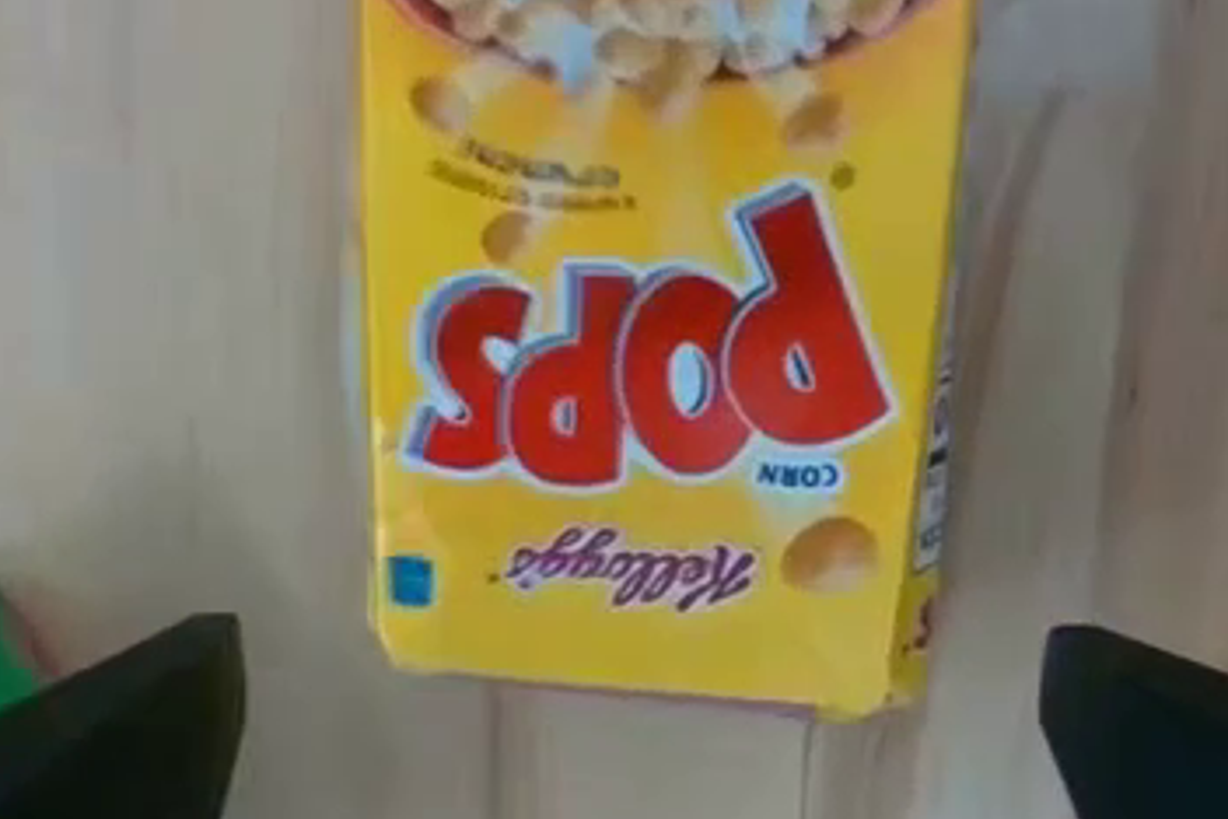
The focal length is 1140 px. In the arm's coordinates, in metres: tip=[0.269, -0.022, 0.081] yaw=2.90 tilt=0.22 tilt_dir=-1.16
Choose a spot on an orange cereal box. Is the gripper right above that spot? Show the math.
Orange cereal box: pixel (662, 1)
Where the gripper would land: (666, 561)
Offset right in the image ≈ 0.000 m
Offset up in the image ≈ 0.068 m
Image right, in the arm's axes = (cos(yaw), sin(yaw)) = (cos(2.90), sin(2.90)) = (-0.971, 0.239)
Image up, in the arm's axes = (-sin(yaw), cos(yaw)) = (-0.239, -0.971)
Move = offset right × image right + offset up × image up = 0.000 × (-0.971, 0.239) + 0.068 × (-0.239, -0.971) = (-0.016, -0.066) m
New position = tip + move = (0.269, -0.022) + (-0.016, -0.066) = (0.253, -0.088) m
Distance to move = √((-0.016)² + (-0.066)²) = 0.068 m
Lined up (within 0.02 m)? 0.068 ≥ 0.02, so no
